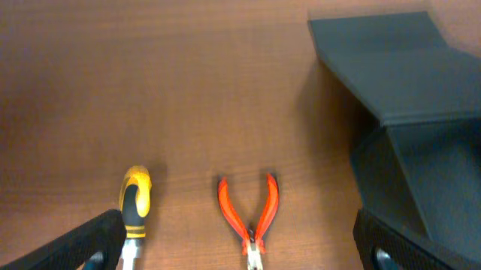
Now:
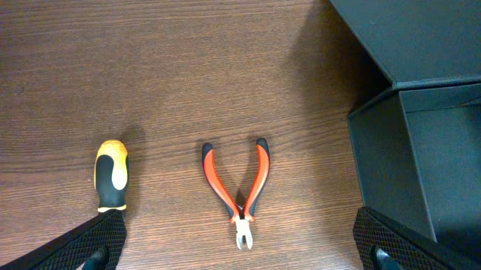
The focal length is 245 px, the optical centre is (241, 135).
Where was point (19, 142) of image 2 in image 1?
[59, 174]
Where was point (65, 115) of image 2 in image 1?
[101, 153]
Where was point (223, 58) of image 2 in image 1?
[238, 107]
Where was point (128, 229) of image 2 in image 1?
[145, 258]
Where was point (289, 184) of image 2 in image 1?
[298, 219]
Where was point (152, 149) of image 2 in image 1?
[173, 184]
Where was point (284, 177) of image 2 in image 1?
[293, 212]
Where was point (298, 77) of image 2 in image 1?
[303, 123]
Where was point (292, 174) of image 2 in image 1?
[301, 209]
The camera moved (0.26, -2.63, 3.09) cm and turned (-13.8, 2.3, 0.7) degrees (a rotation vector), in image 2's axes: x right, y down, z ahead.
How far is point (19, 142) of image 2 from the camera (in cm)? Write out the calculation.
Match in image 1: (59, 174)
Lens distortion: small
Without the rotation = (59, 174) rotated by (13.8, -2.3, -0.7) degrees = (45, 117)
Disparity in x = 45 - 19 = 26 px
Pixels from centre = 45 - 241 = -196 px
Depth = (focal length * move right - pixels from centre * move ahead) / disparity = (245 * 0.26 - (-196) * 3.09) / 26 = (63.7 - (-605.64)) / 26 = 669.34 / 26 = 25.7 cm
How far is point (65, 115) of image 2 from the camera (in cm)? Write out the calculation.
Match in image 1: (101, 153)
Lens distortion: small
Without the rotation = (101, 153) rotated by (13.8, -2.3, -0.7) degrees = (86, 95)
Disparity in x = 86 - 65 = 21 px
Pixels from centre = 86 - 241 = -155 px
Depth = (focal length * move right - pixels from centre * move ahead) / disparity = (245 * 0.26 - (-155) * 3.09) / 21 = (63.7 - (-478.95)) / 21 = 542.65 / 21 = 25.8 cm
